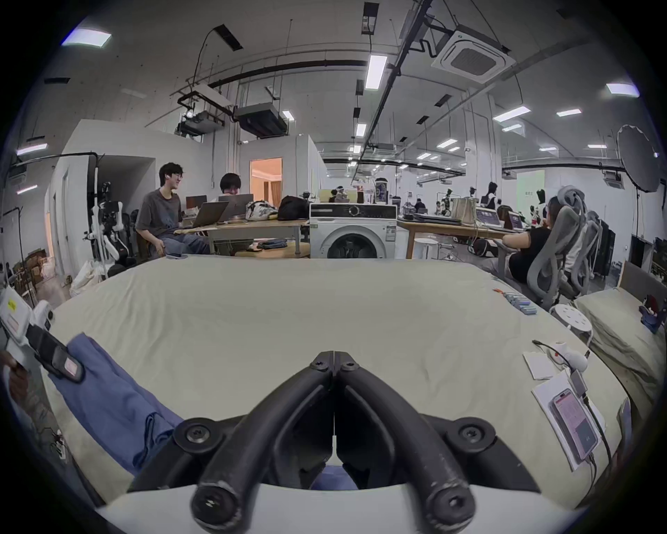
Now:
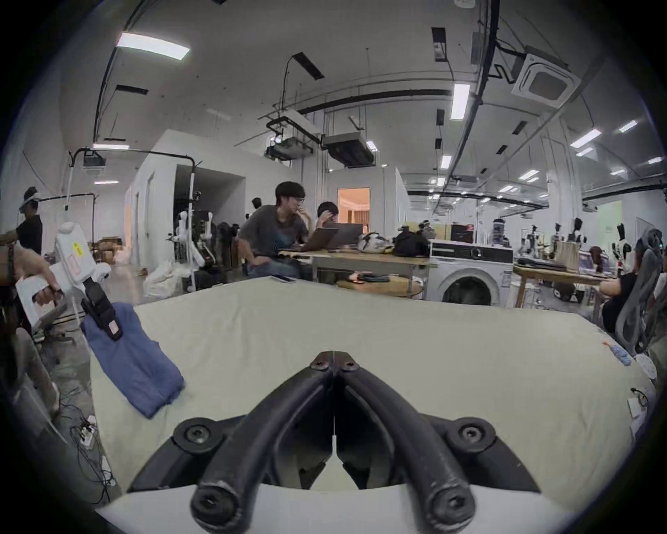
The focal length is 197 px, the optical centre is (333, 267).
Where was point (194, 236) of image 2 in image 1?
[106, 230]
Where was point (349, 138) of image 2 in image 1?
[260, 109]
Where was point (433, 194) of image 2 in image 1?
[351, 161]
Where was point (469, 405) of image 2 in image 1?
[275, 341]
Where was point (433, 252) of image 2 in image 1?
[312, 214]
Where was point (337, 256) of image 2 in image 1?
[225, 227]
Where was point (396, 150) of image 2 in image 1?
[313, 119]
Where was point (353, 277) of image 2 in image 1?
[254, 246]
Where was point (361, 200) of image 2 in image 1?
[274, 171]
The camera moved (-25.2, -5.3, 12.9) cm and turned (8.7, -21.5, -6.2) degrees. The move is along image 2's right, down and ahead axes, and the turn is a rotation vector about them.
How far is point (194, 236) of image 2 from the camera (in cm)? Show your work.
Same point in image 1: (106, 230)
Lens distortion: too large to triangulate
Depth ≈ 247.4 cm
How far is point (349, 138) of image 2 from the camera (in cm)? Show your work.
Same point in image 1: (260, 109)
Lens distortion: too large to triangulate
Depth ≈ 443.6 cm
